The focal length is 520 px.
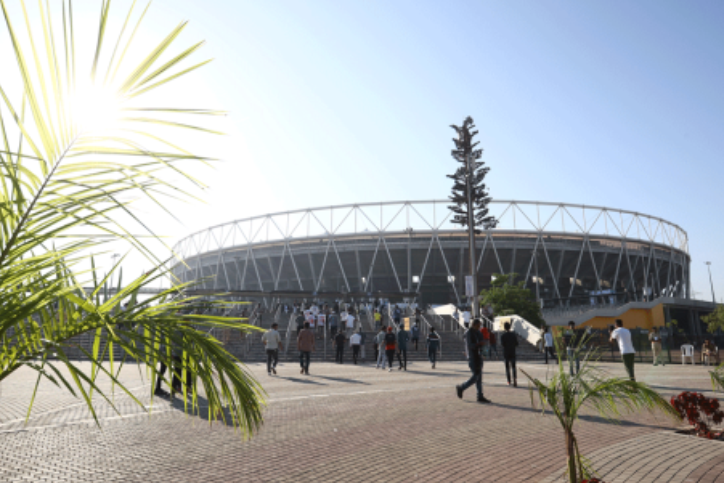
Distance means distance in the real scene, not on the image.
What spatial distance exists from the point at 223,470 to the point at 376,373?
11.3 metres

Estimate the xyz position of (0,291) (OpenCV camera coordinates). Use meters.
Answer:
(-1.33, 0.18, 1.94)

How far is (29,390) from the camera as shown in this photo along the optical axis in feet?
37.3

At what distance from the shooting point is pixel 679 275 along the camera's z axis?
70.0 meters

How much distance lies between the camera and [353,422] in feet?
24.9

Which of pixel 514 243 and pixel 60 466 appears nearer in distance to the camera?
pixel 60 466

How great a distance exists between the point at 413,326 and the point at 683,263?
198ft

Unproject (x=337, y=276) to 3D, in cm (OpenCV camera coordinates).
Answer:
(-289, 433, 6308)

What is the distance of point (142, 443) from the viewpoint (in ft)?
20.6

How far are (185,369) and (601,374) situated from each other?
3.11m

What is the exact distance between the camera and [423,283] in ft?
201

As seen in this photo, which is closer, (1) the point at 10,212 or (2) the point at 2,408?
(1) the point at 10,212

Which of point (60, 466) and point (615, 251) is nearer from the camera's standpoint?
point (60, 466)

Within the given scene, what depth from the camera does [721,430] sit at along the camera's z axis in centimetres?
668

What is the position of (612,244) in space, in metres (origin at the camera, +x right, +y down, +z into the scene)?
(29.35, 0.41, 60.15)

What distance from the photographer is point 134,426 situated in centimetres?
737

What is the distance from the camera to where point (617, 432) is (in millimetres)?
6896

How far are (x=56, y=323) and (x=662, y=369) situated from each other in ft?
66.6

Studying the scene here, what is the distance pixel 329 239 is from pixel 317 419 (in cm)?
5195

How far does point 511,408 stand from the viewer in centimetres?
889

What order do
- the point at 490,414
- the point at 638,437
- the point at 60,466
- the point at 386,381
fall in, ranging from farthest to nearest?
the point at 386,381
the point at 490,414
the point at 638,437
the point at 60,466

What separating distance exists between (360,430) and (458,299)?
1939 inches

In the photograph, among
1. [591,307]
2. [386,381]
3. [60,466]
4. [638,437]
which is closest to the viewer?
[60,466]
